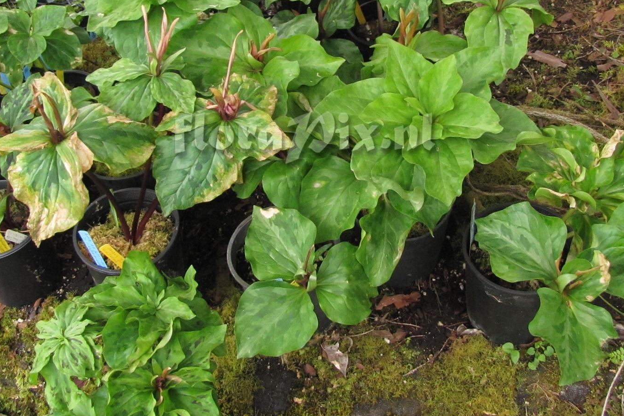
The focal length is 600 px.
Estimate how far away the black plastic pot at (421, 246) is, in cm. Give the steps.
Endpoints: (448, 212), (386, 284)
Real size ≈ 33.4 cm
Size in pixels = √((448 - 386)² + (284 - 212)²) = 95 px
Distance = focal length × real size / size in pixels = 600 × 33.4 / 95 = 210.9 cm
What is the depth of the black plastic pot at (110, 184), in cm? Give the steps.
Endpoints: (86, 186), (142, 182)
Real size ≈ 21.8 cm
Size in pixels = √((142 - 86)² + (186 - 182)²) = 56 px
Distance = focal length × real size / size in pixels = 600 × 21.8 / 56 = 233.6 cm
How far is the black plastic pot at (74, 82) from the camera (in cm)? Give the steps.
Endpoints: (57, 76), (97, 87)
Real size ≈ 19.2 cm
Size in pixels = √((97 - 57)² + (87 - 76)²) = 41 px
Distance = focal length × real size / size in pixels = 600 × 19.2 / 41 = 281.0 cm
